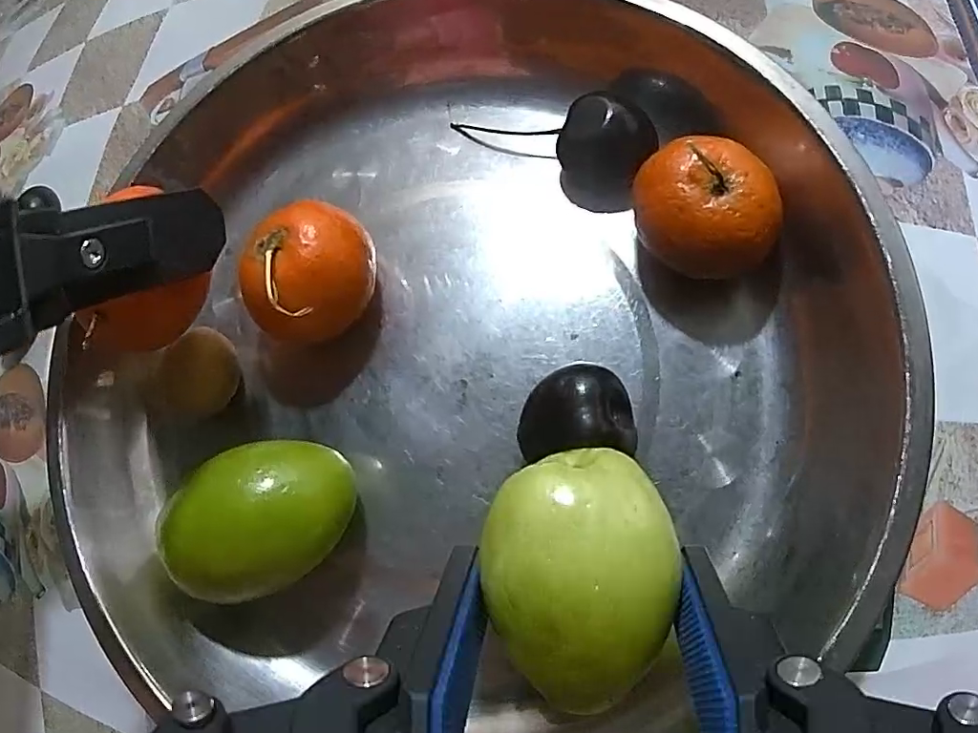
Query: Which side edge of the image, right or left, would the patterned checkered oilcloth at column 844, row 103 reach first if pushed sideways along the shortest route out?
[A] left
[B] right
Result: B
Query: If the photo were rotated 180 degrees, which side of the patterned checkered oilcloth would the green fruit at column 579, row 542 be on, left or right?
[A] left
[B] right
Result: B
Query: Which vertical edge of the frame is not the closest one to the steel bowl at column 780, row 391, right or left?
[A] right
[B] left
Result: B
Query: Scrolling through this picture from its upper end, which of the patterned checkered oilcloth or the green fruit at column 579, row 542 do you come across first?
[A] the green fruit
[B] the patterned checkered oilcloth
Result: B
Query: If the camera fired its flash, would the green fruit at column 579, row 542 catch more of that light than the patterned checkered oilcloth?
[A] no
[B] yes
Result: B
